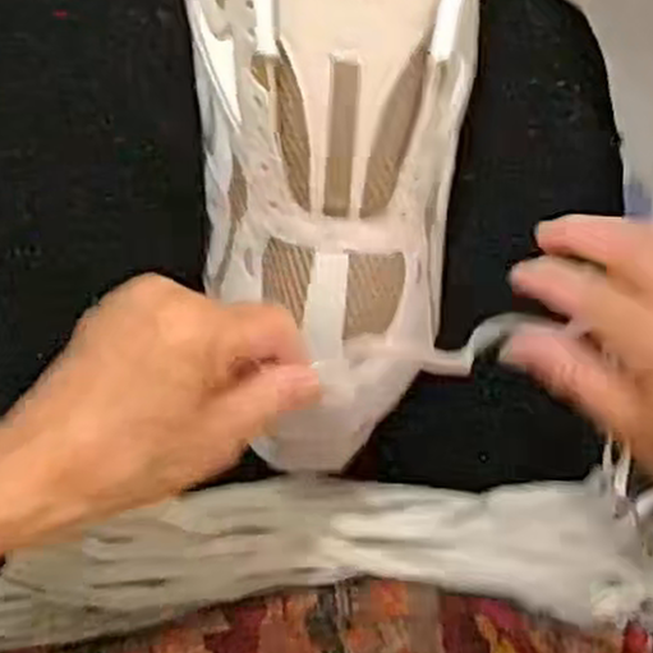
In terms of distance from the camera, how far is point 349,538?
1.399ft

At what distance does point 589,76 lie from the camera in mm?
474

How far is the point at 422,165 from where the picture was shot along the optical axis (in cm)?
38.7

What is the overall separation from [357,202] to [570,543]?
18.6 cm

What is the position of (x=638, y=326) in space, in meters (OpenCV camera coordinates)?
(0.110, 0.000, 0.347)

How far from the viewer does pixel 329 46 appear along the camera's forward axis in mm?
359

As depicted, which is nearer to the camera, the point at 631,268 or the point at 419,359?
the point at 631,268

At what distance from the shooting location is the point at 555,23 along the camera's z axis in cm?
46.4

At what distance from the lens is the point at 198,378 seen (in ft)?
1.010

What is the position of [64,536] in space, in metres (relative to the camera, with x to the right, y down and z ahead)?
(-0.110, 0.088, 0.399)

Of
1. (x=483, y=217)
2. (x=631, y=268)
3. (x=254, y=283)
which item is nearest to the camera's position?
(x=631, y=268)

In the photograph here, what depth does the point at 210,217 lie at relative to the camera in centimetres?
42.3

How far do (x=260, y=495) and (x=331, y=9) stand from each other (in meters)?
0.208

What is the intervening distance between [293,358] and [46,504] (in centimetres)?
10.0

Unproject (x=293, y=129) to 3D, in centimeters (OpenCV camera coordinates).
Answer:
(-1.3, -7.7, 37.4)

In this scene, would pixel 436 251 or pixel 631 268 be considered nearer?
pixel 631 268

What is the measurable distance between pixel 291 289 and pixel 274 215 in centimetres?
3.1

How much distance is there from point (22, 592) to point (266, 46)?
0.243 metres

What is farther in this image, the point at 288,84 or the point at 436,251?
the point at 436,251

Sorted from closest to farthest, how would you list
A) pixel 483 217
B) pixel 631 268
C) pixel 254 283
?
pixel 631 268 → pixel 254 283 → pixel 483 217

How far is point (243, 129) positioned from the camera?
0.388m

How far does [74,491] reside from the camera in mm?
300

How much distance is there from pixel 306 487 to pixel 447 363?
8.5cm
